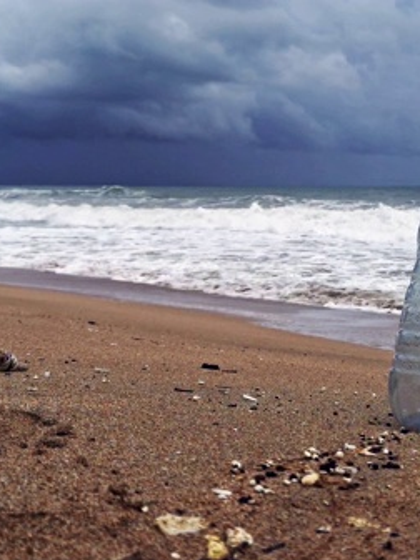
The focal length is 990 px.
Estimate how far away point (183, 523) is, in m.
0.628
